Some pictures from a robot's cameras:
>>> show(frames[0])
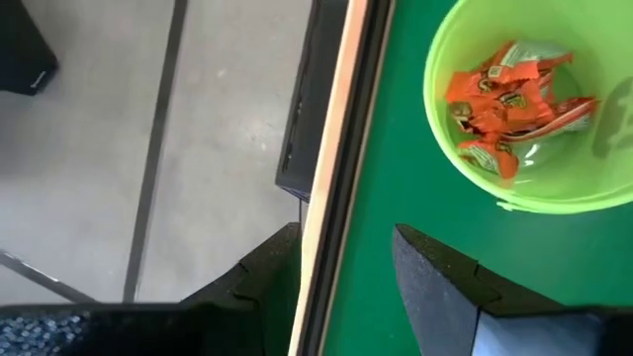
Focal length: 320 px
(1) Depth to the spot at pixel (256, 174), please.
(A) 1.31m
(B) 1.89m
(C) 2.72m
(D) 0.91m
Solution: (A) 1.31m
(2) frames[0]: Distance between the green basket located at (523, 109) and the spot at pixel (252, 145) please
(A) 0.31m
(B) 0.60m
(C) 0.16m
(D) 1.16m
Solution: (D) 1.16m
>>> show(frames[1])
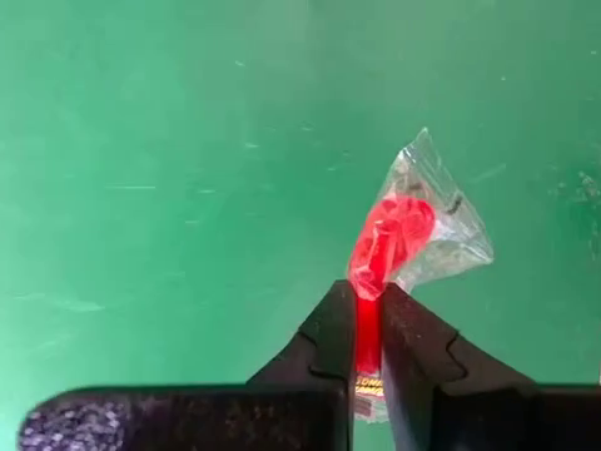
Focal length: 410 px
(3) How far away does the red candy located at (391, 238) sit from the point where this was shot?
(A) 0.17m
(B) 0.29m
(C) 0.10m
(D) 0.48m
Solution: (C) 0.10m
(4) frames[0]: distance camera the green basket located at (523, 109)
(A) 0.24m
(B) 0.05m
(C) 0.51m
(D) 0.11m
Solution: (A) 0.24m
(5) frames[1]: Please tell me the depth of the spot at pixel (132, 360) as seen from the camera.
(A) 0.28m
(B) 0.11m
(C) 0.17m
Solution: (C) 0.17m
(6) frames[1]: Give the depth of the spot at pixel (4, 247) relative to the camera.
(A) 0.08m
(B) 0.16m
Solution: (B) 0.16m
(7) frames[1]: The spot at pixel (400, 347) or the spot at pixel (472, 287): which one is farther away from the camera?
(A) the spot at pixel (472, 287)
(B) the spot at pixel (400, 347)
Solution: (A) the spot at pixel (472, 287)
